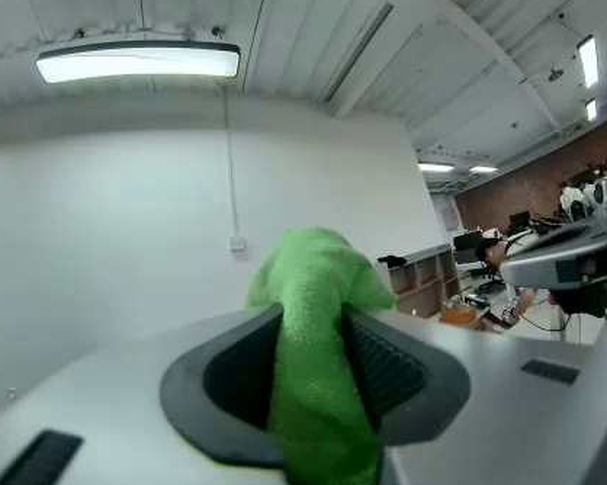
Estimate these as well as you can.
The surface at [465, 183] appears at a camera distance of 198.5 in.
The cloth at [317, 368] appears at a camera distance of 4.1 in.
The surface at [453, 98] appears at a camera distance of 72.1 in.
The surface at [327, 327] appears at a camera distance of 4.3 in.
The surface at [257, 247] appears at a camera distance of 53.0 in.
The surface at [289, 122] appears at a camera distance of 61.9 in.
